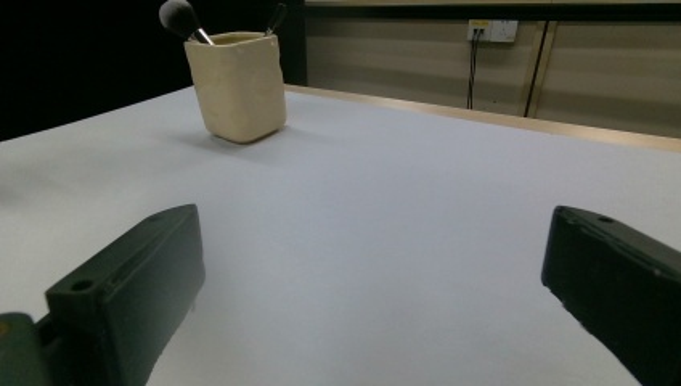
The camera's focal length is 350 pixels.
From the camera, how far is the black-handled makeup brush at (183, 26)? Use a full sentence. By my estimate, the black-handled makeup brush at (183, 26) is 365 millimeters from the camera.
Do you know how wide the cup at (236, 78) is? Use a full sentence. The physical width of the cup at (236, 78) comes out to 95 millimeters.
